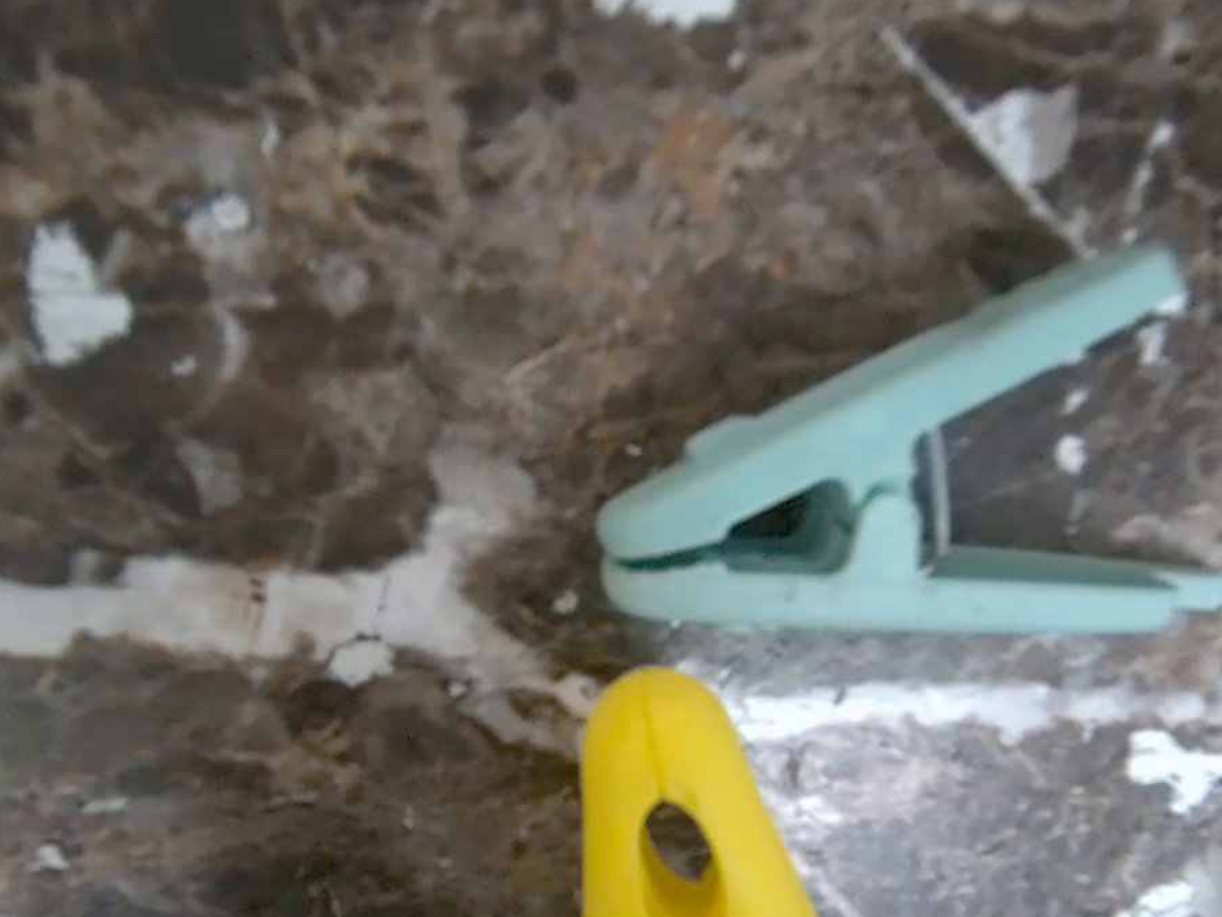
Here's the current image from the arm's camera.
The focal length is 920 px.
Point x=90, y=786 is 0 centimeters above the counter.
